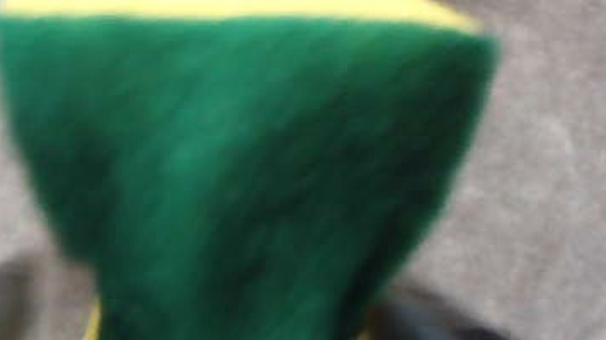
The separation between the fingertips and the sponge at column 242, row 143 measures 3.5 centimetres.
